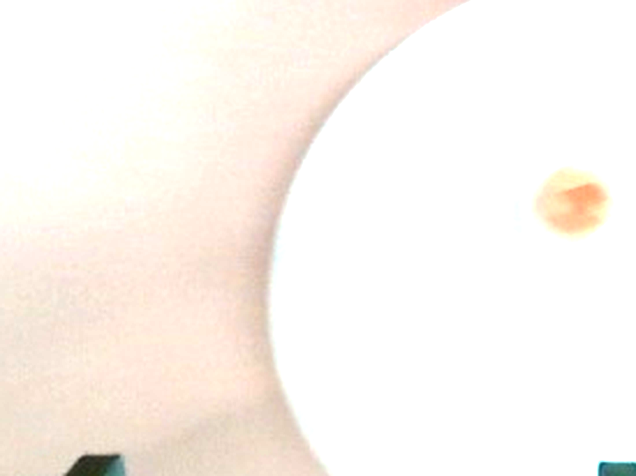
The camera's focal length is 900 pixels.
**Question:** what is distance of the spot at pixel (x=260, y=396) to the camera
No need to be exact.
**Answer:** Depth: 31 centimeters.

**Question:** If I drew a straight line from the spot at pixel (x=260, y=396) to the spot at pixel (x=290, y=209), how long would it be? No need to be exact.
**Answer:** Looks like 7 centimeters.

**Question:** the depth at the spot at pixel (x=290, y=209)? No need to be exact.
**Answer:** It's about 28 centimeters away.

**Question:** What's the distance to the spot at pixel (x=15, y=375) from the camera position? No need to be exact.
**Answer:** I'd say 31 centimeters.

